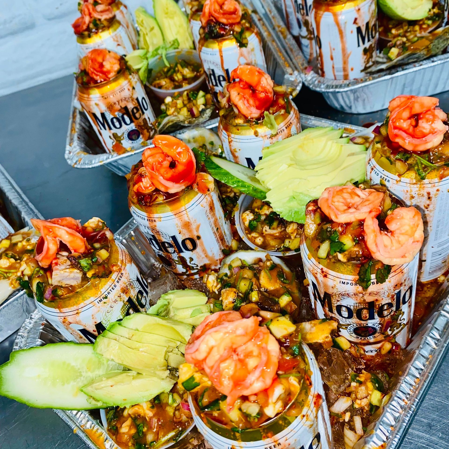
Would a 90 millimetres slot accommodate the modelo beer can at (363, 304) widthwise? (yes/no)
Yes.
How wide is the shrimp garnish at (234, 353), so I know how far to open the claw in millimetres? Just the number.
45
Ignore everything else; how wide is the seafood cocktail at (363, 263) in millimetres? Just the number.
61
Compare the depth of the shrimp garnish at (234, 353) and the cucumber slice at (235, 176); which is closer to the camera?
shrimp garnish
